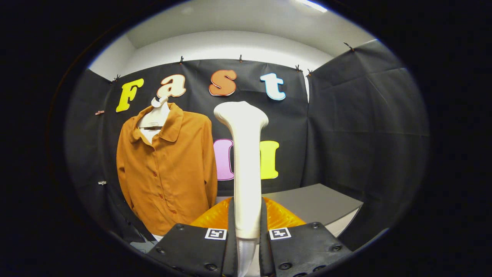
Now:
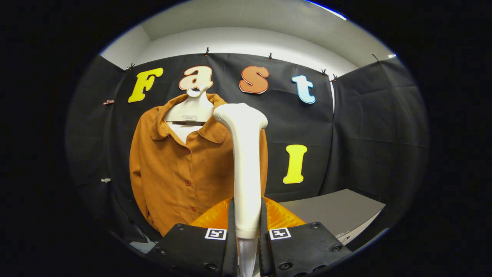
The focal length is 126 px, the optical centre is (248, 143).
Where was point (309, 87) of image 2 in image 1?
[279, 84]
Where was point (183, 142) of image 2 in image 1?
[150, 143]
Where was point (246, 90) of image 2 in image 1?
[215, 93]
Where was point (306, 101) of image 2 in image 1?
[275, 98]
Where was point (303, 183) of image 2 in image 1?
[278, 178]
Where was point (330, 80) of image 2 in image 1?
[305, 75]
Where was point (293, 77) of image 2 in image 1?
[261, 76]
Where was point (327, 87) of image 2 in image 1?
[300, 82]
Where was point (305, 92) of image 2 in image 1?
[275, 89]
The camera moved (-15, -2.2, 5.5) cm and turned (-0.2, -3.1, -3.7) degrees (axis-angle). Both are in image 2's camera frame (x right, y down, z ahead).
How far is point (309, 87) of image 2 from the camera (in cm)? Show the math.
In image 1: (279, 84)
Lens distortion: too large to triangulate
Estimated depth ≈ 82.7 cm
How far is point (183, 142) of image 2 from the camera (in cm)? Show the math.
In image 1: (150, 143)
Lens distortion: too large to triangulate
Estimated depth ≈ 29.7 cm
